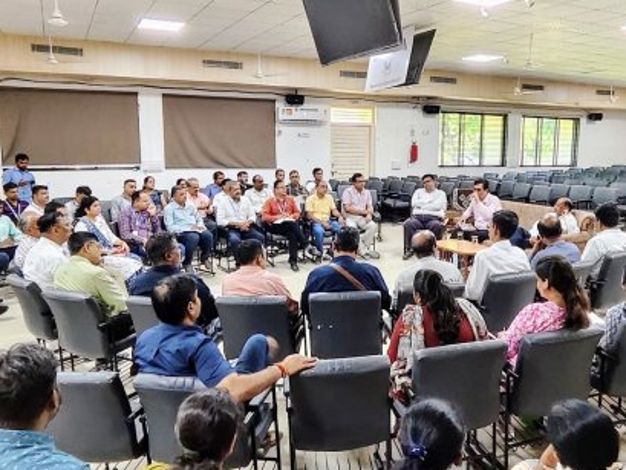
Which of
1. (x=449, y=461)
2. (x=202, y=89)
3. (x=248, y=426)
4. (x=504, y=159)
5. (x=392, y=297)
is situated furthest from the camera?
(x=504, y=159)

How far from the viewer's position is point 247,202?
7.85 meters

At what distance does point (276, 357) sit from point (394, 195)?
7.60 metres

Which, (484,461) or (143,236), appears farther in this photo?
(143,236)

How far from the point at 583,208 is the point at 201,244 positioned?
279 inches

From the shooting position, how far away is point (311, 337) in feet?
11.2

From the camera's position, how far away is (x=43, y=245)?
13.8ft

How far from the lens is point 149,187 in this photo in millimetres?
7496

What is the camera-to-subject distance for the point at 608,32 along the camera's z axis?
7334 millimetres

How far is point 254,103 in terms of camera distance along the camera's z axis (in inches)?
410

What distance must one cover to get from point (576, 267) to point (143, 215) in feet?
16.6

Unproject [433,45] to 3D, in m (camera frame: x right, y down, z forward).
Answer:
(2.05, -3.20, 8.56)

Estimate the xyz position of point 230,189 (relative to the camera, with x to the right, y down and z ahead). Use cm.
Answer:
(-119, -67, 756)

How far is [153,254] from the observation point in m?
3.42

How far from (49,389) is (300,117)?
31.9 feet

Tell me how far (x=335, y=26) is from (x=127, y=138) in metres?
6.02

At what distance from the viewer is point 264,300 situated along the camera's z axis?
3.15 metres

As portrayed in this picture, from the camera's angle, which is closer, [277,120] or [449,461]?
[449,461]

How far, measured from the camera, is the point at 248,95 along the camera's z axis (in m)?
10.3

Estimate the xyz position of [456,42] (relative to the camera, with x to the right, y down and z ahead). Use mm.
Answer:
(2338, -3122, 8194)

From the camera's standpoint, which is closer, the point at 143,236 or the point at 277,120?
the point at 143,236

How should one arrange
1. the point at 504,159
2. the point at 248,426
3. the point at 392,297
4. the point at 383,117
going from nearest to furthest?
1. the point at 248,426
2. the point at 392,297
3. the point at 383,117
4. the point at 504,159

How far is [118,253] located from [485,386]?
4171 mm
